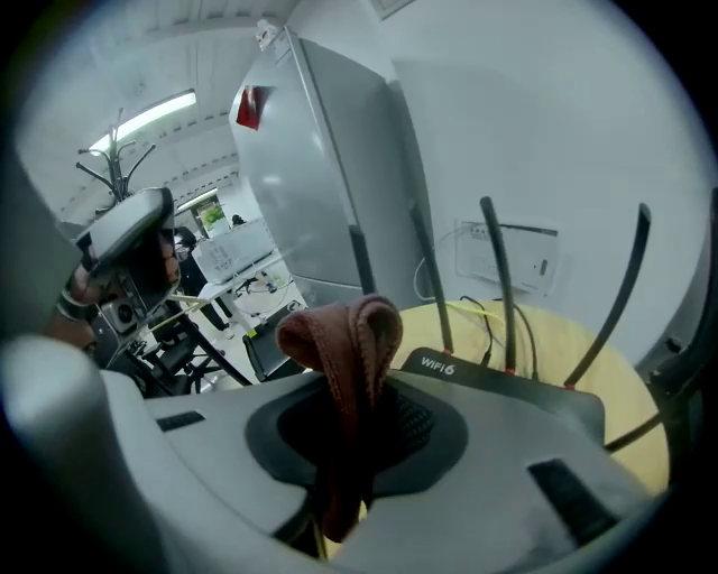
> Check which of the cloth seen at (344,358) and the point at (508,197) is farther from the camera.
the point at (508,197)
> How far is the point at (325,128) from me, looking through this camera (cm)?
roughly 32.0 centimeters
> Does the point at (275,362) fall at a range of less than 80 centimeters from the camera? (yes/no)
yes
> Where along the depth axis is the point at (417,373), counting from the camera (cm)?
roughly 17.5 centimeters
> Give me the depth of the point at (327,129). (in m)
roughly 0.323 meters
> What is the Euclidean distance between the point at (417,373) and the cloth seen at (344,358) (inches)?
roughly 5.4 inches
